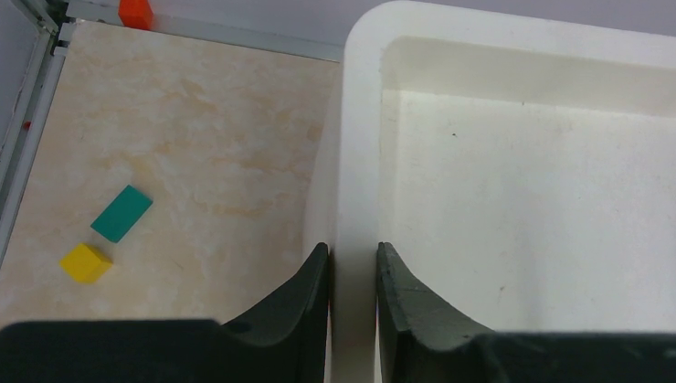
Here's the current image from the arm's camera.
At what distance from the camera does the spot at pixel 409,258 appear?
16.3 centimetres

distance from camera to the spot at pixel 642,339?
3.2 centimetres

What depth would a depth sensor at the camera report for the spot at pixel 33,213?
37.2 centimetres

